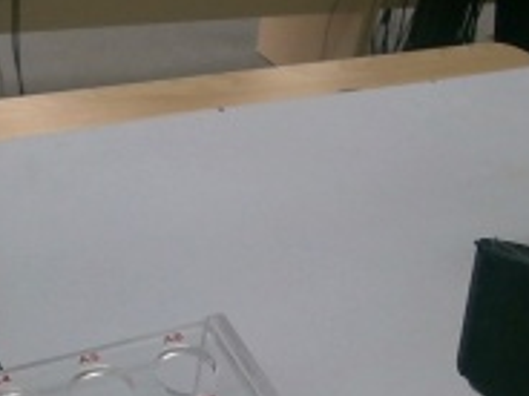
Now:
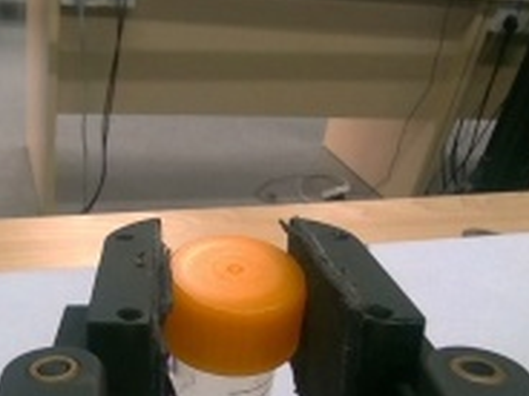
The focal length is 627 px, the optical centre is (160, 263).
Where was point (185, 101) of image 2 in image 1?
[98, 11]
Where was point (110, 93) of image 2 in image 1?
[16, 8]
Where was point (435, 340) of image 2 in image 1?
[279, 189]
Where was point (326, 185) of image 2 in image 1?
hidden
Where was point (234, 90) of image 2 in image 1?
out of view
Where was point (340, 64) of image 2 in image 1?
out of view
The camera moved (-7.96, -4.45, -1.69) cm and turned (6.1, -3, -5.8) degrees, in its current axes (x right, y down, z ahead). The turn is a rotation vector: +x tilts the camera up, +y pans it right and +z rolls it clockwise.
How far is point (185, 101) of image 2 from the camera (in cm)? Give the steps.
In image 1: (98, 11)
Lens distortion: small
Corrected for the turn = (98, 11) rotated by (-6.1, 3, 5.8) degrees = (154, 83)
Disparity in x = 154 - 185 = -31 px
Pixels from centre = 154 - 160 = -6 px
Depth = (focal length * move right - pixels from centre * move ahead) / disparity = (627 * (-7.96) - (-6) * (-1.69)) / (-31) = (-4990.92 - 10.14) / (-31) = -5001.06 / (-31) = 161.3 cm
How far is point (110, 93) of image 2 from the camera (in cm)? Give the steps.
In image 1: (16, 8)
Lens distortion: small
Corrected for the turn = (16, 8) rotated by (-6.1, 3, 5.8) degrees = (77, 74)
Disparity in x = 77 - 110 = -33 px
Pixels from centre = 77 - 160 = -83 px
Depth = (focal length * move right - pixels from centre * move ahead) / disparity = (627 * (-7.96) - (-83) * (-1.69)) / (-33) = (-4990.92 - 140.27) / (-33) = -5131.19 / (-33) = 155.5 cm
